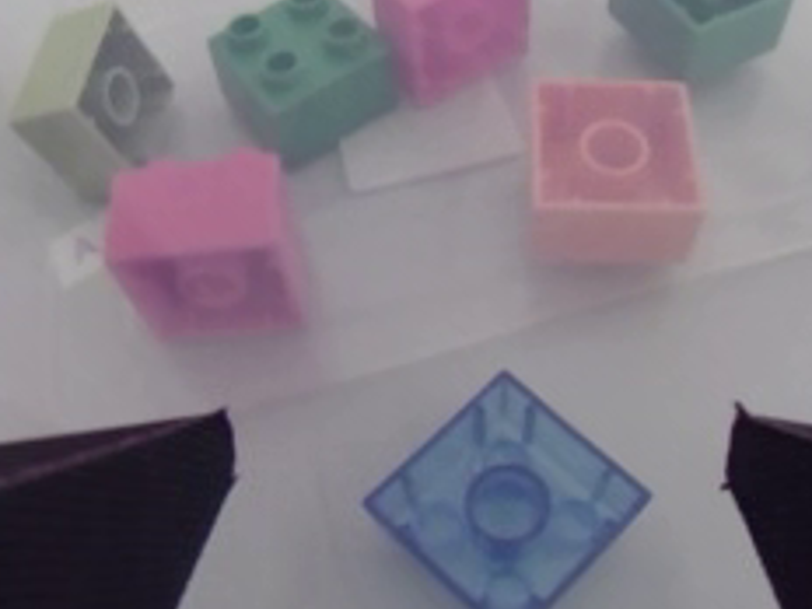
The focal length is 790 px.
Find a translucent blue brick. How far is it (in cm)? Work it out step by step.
Position in the image: (505, 502)
Edges: (439, 575), (574, 432)
Size in the image = √((574 − 439)² + (575 − 432)²) = 197 px
Real size ≈ 3.0 cm
Distance from the camera = focal length × real size ÷ size in the image = 790 × 3.0 ÷ 197 = 12.0 cm
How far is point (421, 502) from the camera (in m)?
0.114
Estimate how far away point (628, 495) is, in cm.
11.2
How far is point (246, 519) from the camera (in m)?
0.133
